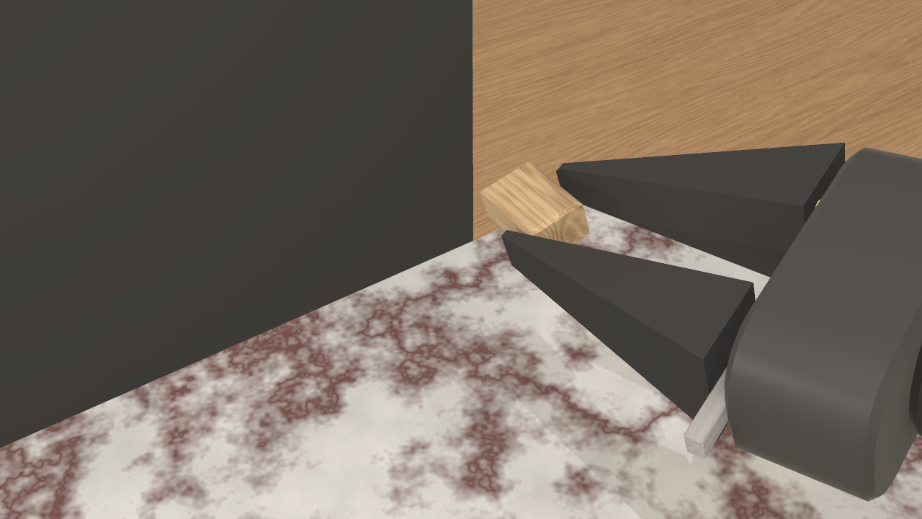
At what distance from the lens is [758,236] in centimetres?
32.6

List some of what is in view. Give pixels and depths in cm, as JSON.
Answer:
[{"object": "block", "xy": [535, 206], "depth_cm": 35.4}]

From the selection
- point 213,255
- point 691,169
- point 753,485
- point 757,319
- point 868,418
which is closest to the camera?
point 868,418

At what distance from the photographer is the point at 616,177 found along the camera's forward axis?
34.9 centimetres

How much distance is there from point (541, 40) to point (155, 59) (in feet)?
6.24

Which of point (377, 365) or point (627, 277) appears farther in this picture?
point (377, 365)

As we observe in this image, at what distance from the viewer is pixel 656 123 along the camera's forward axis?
2.25 meters

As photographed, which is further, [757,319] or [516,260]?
[516,260]

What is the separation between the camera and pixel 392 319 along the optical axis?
0.65 meters

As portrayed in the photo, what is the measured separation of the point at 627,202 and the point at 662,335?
0.264ft

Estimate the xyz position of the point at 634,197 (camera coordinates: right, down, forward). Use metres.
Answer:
(0.061, -0.022, 0.351)

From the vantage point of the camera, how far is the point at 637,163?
35.1cm

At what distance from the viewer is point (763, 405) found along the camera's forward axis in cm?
26.7

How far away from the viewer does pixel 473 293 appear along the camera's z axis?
673mm

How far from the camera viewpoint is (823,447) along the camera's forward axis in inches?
10.30

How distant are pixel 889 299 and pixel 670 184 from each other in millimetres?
92

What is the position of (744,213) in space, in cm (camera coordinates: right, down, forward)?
(9.2, -1.5, 32.2)

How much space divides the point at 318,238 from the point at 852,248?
0.72 m
